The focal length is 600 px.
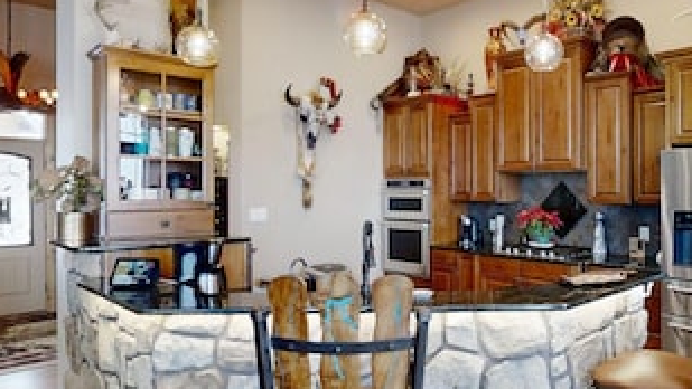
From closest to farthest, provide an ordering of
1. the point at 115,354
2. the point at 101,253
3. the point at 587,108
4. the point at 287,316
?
the point at 287,316 < the point at 115,354 < the point at 101,253 < the point at 587,108

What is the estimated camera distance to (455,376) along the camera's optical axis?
2.30 m

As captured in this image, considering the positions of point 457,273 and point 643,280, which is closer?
point 643,280

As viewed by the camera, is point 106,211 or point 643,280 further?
point 106,211

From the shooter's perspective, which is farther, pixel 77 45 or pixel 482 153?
pixel 482 153

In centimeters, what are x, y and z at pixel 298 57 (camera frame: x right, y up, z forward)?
(-40, 133, 591)

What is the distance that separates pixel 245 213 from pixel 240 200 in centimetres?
13

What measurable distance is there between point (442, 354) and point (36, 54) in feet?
23.2

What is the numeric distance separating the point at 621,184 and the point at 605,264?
2.16 feet

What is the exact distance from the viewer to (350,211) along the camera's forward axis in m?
6.27

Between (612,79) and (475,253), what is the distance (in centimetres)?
193

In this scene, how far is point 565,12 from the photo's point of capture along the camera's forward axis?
5.03m

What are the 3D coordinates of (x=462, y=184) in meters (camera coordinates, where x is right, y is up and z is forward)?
(1.18, 0.10, 5.77)

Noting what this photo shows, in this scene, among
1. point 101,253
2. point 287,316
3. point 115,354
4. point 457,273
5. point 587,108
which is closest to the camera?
point 287,316

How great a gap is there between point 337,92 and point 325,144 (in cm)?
53

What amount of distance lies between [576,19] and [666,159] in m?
1.81

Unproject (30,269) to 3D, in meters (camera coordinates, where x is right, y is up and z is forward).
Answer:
(-3.59, -0.88, 7.89)

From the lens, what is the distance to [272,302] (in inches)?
68.9

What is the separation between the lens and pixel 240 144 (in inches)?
220

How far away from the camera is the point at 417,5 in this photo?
6510 millimetres

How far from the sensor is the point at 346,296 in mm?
1704

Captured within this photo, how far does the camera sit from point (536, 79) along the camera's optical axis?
16.3 ft

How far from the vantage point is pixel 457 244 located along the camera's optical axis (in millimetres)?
5859
